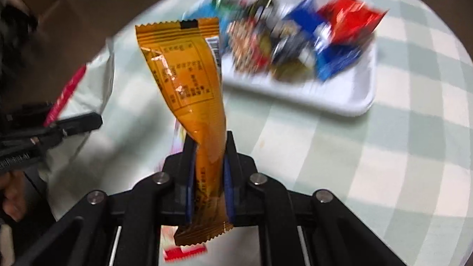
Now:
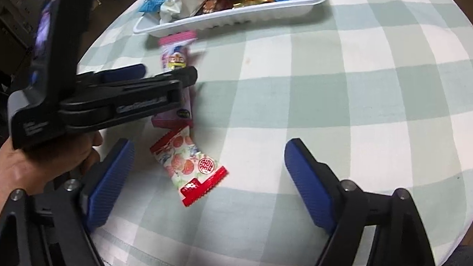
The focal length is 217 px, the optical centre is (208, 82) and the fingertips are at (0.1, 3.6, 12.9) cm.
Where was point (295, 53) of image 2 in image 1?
[310, 157]
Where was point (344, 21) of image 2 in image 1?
[375, 132]
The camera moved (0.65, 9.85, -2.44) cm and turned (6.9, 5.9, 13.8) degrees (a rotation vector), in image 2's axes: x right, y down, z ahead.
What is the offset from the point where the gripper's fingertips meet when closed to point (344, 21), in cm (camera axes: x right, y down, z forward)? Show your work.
Match in image 1: (375, 132)
Lens distortion: too large to triangulate
Estimated depth ≈ 20.1 cm
Right of the camera ≈ 15.2 cm
Down from the camera ≈ -6.8 cm
Offset = (right, down, depth) - fingertips = (15.2, -6.8, 20.1) - (0.1, 3.6, 12.9) = (15.1, -10.4, 7.2) cm
Would closing now pinch that exact spot? no
